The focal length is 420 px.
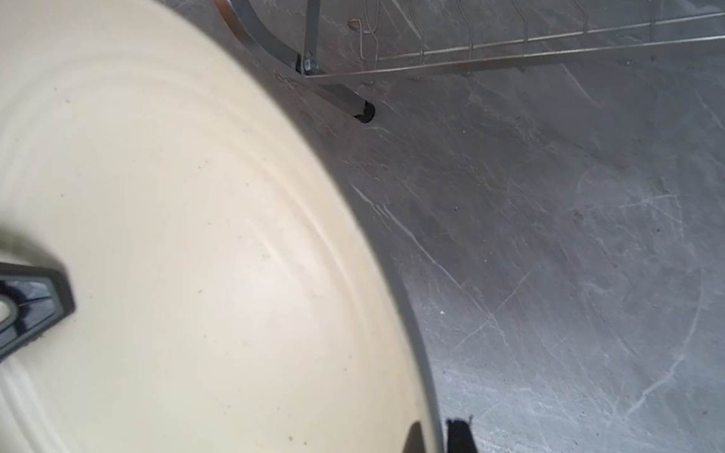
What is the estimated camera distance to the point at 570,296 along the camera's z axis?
0.252m

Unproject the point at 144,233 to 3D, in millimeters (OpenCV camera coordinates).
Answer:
(-62, 1, 139)

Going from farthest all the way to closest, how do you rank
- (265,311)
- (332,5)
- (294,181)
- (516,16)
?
(332,5), (516,16), (265,311), (294,181)

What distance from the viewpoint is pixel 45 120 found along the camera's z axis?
135mm

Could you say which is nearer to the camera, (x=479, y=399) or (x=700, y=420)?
(x=700, y=420)

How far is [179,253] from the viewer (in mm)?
135

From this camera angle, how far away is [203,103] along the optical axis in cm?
10.8

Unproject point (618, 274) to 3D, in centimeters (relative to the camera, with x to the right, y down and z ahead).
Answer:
(15.7, 2.8, 23.8)

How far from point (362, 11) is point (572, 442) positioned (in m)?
0.336

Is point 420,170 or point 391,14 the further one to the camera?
point 391,14

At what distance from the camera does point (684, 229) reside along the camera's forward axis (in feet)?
0.719

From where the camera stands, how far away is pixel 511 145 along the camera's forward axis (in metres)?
0.277

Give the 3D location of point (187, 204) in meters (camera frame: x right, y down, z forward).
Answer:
(-0.046, -0.006, 0.126)

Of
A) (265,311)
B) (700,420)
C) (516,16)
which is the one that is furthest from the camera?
(516,16)

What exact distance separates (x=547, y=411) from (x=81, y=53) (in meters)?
0.276

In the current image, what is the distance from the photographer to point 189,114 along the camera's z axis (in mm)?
112

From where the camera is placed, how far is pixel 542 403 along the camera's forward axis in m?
0.259

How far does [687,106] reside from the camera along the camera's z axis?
22.0 centimetres

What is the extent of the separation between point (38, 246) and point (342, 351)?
0.361 ft

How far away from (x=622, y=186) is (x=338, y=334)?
21.5 cm

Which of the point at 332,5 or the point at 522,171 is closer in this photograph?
the point at 522,171

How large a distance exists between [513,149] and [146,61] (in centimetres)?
22.8

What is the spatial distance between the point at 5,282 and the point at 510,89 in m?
0.269
